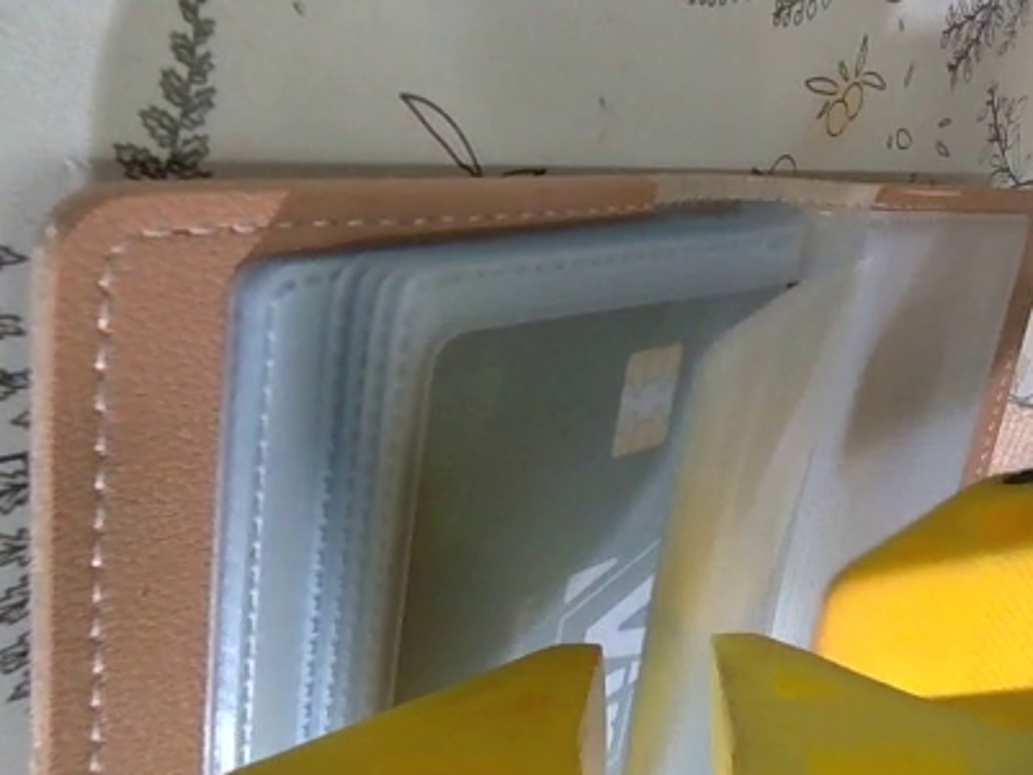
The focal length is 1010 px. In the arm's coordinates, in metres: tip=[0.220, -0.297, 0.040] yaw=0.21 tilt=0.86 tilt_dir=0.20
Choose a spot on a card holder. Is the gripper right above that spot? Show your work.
Card holder: at (119, 477)
Spot straight below the gripper: (559, 623)
Error right in the image ≈ -0.033 m
Error up in the image ≈ 0.033 m
Image right, in the arm's axes = (cos(yaw), sin(yaw)) = (cos(0.21), sin(0.21)) = (0.978, 0.208)
Image up, in the arm's axes = (-sin(yaw), cos(yaw)) = (-0.208, 0.978)
Move = error right × image right + error up × image up = -0.033 × (0.978, 0.208) + 0.033 × (-0.208, 0.978) = (-0.039, 0.025) m
Goal = tip + move = (0.220, -0.297) + (-0.039, 0.025) = (0.181, -0.272) m
Distance to move = √((-0.039)² + 0.025²) = 0.046 m
Lined up (within 0.02 m)? 0.046 ≥ 0.02, so no
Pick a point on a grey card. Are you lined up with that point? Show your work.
Grey card: at (542, 477)
Spot straight below the gripper: (559, 623)
Error right in the image ≈ -0.001 m
Error up in the image ≈ 0.020 m
Image right, in the arm's axes = (cos(yaw), sin(yaw)) = (cos(0.21), sin(0.21)) = (0.978, 0.208)
Image up, in the arm's axes = (-sin(yaw), cos(yaw)) = (-0.208, 0.978)
Move = error right × image right + error up × image up = -0.001 × (0.978, 0.208) + 0.020 × (-0.208, 0.978) = (-0.005, 0.019) m
Goal = tip + move = (0.220, -0.297) + (-0.005, 0.019) = (0.215, -0.278) m
Distance to move = √((-0.005)² + 0.019²) = 0.01965 m
Lined up (within 0.02 m)? 0.01965 < 0.02, so yes
